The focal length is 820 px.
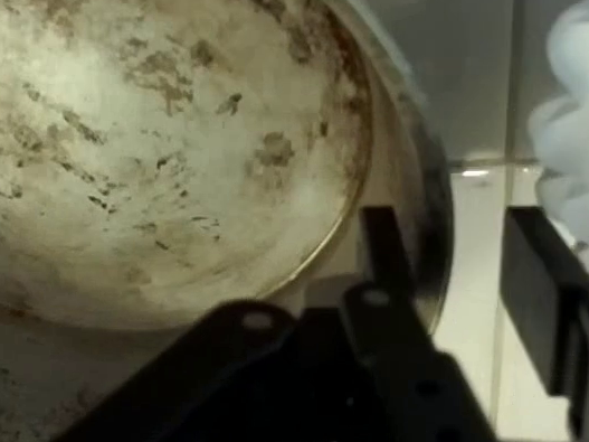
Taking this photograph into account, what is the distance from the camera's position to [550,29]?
7.52 inches

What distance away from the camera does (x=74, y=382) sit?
0.235 meters

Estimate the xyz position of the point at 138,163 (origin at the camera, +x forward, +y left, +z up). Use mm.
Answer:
(213, 41, 15)

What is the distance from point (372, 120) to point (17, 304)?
0.118m

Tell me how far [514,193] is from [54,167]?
0.122m

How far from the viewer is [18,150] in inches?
8.33

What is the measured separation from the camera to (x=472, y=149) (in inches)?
8.29

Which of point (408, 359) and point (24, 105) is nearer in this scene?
point (408, 359)

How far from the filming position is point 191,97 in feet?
0.661

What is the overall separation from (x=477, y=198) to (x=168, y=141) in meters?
0.084

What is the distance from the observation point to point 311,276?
22.6cm

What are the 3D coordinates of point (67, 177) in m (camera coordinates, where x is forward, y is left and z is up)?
(0.216, 0.060, 0.012)

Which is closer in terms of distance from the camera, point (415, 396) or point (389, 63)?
point (415, 396)

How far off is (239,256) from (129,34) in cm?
7.0

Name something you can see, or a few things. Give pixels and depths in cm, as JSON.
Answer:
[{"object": "pot", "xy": [88, 88], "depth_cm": 20.0}]

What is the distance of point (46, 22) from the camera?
19.0cm

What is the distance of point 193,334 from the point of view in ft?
0.394

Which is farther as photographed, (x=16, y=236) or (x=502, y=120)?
(x=16, y=236)
